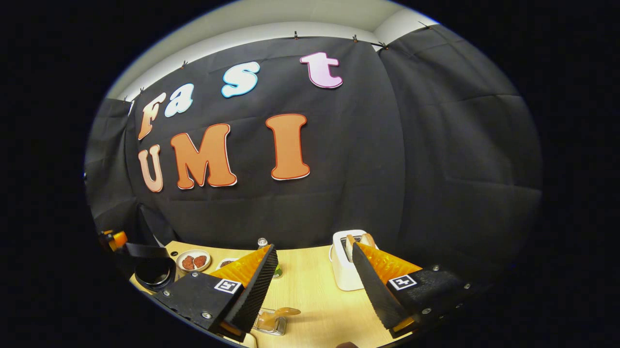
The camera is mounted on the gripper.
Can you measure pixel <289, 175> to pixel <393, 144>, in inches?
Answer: Approximately 19.9 in.
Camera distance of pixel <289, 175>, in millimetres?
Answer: Maybe 635 mm.
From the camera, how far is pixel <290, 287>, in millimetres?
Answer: The camera is 392 mm from pixel <290, 287>.
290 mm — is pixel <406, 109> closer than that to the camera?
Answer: no
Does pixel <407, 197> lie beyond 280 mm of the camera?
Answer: yes
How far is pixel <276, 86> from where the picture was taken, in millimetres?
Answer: The camera is 564 mm from pixel <276, 86>.
